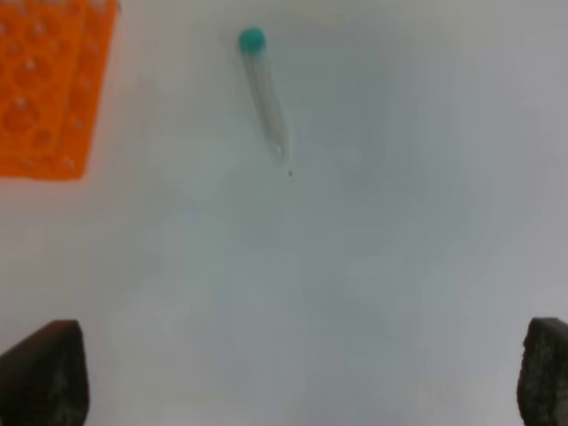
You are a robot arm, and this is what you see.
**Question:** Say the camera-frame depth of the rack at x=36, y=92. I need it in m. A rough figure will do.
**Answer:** 0.41 m

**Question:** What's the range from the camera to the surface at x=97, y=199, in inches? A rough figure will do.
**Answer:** 17 in

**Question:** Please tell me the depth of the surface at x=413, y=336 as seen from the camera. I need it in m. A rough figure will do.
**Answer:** 0.38 m

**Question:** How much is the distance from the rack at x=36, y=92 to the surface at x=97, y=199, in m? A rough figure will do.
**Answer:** 0.09 m

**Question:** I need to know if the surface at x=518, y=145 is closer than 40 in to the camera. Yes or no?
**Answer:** yes

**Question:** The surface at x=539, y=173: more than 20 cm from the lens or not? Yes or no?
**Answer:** yes

